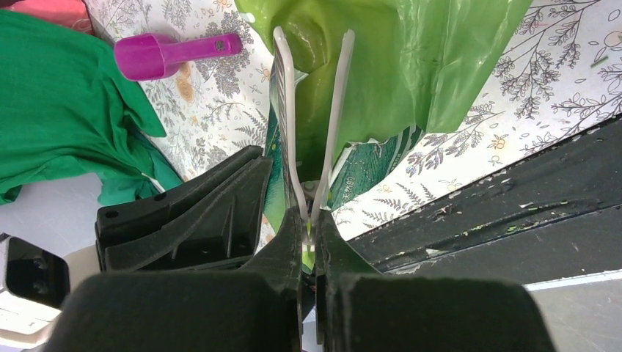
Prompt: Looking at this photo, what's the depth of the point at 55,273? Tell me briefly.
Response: About 7.5 inches from the camera.

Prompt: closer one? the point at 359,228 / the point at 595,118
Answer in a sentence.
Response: I'd say the point at 595,118.

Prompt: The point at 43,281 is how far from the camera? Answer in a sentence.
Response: I'd say 7.1 inches.

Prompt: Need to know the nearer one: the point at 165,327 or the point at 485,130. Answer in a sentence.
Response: The closer one is the point at 165,327.

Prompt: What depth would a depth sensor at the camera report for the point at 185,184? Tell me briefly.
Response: Around 9.0 inches.

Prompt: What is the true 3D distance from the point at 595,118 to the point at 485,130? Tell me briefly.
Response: Estimated: 2.7 inches.

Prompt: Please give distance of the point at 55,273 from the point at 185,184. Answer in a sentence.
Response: I get 3.6 inches.

